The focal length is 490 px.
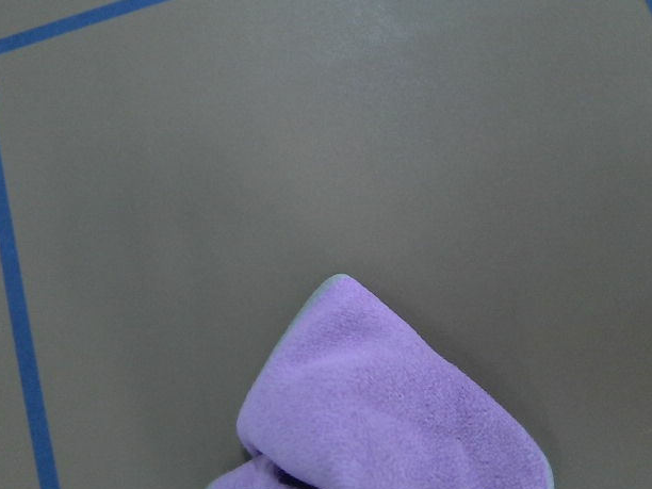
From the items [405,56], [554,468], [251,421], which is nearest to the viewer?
[251,421]

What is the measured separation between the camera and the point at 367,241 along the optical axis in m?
0.27

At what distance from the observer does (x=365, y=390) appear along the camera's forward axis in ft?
0.71

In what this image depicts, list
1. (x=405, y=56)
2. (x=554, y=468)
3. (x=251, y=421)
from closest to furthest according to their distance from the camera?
1. (x=251, y=421)
2. (x=554, y=468)
3. (x=405, y=56)

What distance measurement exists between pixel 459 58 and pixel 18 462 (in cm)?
32.5

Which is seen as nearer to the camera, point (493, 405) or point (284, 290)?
point (493, 405)

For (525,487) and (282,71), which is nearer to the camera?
(525,487)

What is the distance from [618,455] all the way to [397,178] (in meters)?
0.18

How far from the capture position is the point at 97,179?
0.28m

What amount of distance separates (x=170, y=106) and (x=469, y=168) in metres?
0.17

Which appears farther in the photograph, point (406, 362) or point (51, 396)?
point (51, 396)

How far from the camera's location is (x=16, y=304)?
0.27 metres

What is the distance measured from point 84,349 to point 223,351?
0.07 meters

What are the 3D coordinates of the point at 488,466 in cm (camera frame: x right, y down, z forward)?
(7.6, 10.4, 22.9)

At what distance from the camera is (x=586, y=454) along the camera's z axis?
0.24 metres

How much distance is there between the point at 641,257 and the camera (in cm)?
25.7

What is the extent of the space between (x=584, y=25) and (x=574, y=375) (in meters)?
0.20

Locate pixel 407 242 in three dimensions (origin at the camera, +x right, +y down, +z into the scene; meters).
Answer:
(0.044, -0.001, 0.267)

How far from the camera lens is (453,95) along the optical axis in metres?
0.28

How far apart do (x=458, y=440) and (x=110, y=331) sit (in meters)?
0.19

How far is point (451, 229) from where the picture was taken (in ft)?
0.88

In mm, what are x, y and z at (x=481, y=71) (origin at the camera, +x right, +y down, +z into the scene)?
(88, -98, 279)

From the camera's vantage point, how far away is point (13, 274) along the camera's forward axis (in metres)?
0.27
